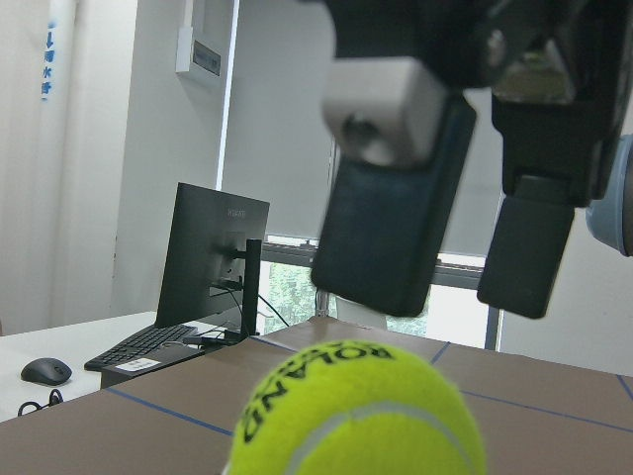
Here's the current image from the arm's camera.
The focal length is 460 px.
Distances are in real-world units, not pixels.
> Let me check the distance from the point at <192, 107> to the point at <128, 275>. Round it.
1.0 metres
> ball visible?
Yes
